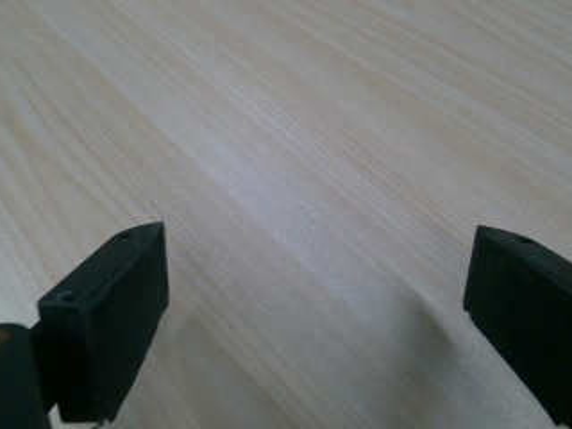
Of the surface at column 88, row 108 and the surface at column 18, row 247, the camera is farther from the surface at column 88, row 108.
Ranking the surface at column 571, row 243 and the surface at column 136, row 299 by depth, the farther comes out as the surface at column 571, row 243.
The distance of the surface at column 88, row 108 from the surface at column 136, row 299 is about 0.10 m.
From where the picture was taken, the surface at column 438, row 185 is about 0.14 m away.
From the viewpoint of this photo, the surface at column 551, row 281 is 0.07 m away.
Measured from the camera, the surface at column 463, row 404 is 0.10 m away.
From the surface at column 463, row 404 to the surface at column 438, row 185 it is 0.07 m.
